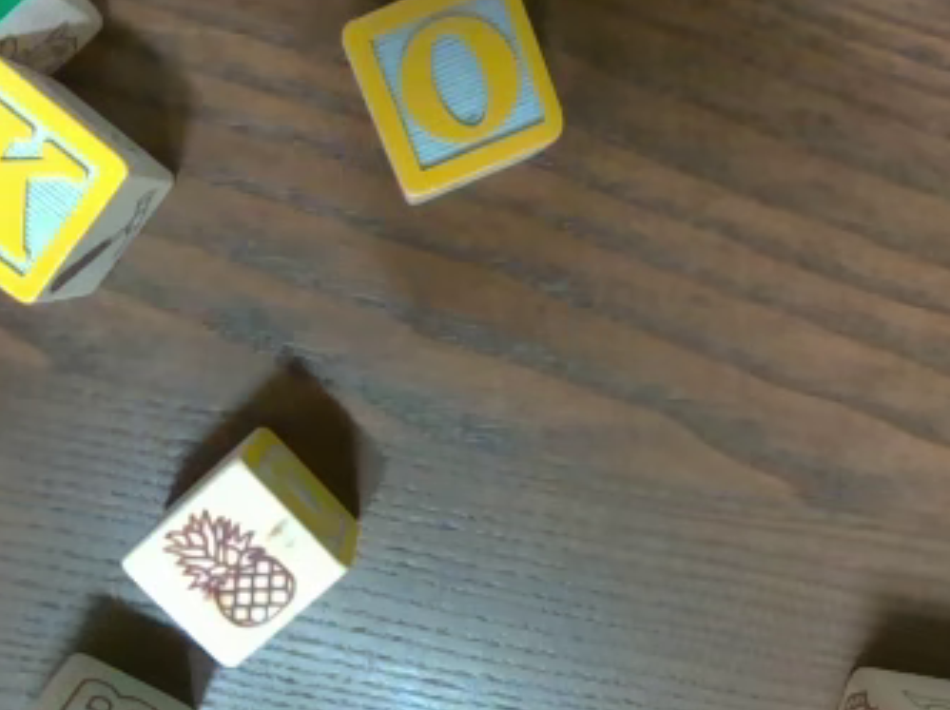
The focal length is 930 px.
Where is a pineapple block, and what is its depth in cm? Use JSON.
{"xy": [238, 560], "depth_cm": 16.7}
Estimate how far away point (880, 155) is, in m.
0.19
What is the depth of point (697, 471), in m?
0.20
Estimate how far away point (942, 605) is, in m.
0.21
